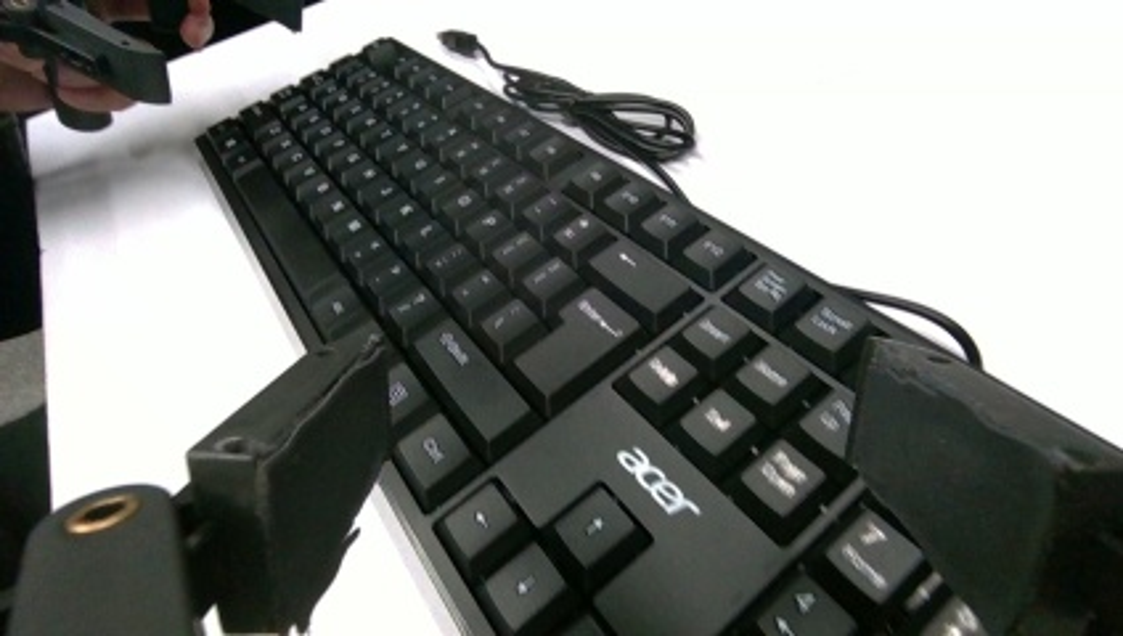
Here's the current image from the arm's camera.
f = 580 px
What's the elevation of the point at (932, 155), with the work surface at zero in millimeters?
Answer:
0 millimetres
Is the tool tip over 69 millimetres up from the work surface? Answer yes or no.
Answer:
no
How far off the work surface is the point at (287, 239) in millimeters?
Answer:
15 millimetres
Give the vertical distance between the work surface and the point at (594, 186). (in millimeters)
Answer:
21 millimetres
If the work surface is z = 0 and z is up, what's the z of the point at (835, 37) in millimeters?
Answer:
0 millimetres
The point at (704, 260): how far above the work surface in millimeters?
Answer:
20 millimetres
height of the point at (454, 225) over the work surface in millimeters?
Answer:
16 millimetres
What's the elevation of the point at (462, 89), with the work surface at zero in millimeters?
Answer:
21 millimetres
